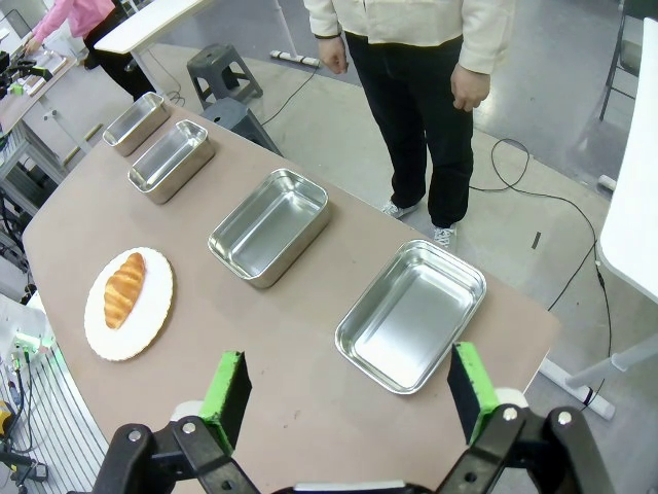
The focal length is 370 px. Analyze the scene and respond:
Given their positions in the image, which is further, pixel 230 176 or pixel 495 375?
pixel 230 176

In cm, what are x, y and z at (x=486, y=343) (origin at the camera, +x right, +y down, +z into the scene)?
(21.0, 10.9, 44.5)

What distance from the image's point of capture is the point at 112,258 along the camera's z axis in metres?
0.673

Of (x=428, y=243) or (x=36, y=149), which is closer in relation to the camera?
(x=428, y=243)

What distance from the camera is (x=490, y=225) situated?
140.3cm

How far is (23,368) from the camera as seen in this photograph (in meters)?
0.734

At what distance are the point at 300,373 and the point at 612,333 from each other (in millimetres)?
1199

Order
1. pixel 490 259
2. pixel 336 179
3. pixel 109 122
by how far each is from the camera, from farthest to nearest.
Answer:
pixel 109 122, pixel 336 179, pixel 490 259

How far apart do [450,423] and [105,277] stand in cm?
64.6

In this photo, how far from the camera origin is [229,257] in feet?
1.947

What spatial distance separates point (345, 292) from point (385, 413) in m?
0.178

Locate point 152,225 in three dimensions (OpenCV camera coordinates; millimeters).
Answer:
(-333, -64, 680)

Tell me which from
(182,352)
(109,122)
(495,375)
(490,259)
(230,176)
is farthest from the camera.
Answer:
(109,122)

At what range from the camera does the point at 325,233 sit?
0.584 m

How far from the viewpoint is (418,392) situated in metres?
0.442

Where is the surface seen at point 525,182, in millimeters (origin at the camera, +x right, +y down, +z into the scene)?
(869, -327, 1431)

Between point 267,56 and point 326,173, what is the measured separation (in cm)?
128.1

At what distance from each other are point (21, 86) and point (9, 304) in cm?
161.9

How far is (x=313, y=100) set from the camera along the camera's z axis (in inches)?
77.67

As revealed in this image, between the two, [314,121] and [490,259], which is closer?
[490,259]

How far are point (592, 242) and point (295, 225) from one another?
1.251m

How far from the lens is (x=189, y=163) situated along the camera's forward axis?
676mm

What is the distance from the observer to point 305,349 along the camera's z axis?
51.2cm
